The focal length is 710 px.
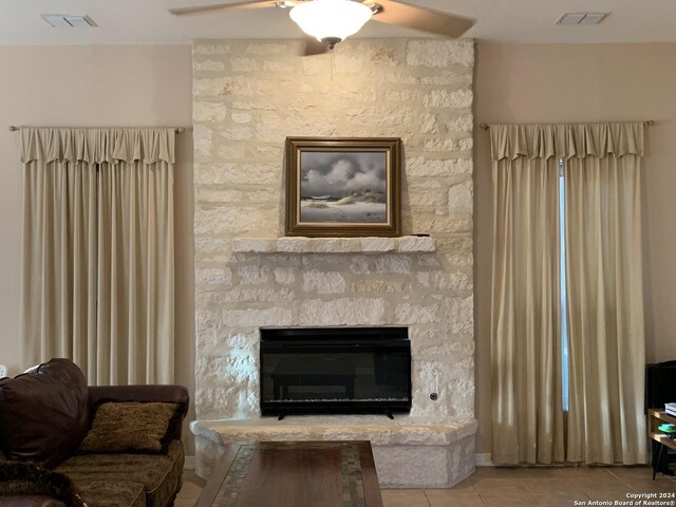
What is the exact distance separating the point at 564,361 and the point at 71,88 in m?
3.92

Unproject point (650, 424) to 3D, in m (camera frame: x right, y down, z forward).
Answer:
(2.08, 1.13, 4.72)

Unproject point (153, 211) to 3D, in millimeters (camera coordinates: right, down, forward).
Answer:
(-1264, -286, 4863)

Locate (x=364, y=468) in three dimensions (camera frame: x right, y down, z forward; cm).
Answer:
(12, 95, 314)

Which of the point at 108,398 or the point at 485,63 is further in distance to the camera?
the point at 485,63

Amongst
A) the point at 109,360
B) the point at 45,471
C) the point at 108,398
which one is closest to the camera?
the point at 45,471

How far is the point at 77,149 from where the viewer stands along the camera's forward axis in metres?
4.85

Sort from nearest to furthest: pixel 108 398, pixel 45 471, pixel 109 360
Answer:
1. pixel 45 471
2. pixel 108 398
3. pixel 109 360

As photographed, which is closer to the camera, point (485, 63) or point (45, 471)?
point (45, 471)

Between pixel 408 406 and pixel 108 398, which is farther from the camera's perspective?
pixel 408 406

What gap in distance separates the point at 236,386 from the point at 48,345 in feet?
4.28

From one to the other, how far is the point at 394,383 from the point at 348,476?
1.87m

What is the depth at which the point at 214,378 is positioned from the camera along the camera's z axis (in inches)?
189

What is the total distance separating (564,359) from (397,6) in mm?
2953

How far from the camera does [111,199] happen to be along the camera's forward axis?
4863 millimetres

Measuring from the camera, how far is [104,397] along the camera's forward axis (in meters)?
3.95

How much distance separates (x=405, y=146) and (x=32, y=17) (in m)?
2.49

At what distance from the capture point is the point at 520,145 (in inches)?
192

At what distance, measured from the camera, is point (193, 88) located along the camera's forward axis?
4.82m

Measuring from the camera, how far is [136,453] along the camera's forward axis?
3578 millimetres

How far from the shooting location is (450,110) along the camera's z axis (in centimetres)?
484

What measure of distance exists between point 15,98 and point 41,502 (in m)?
3.48

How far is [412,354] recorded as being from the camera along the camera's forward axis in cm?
484
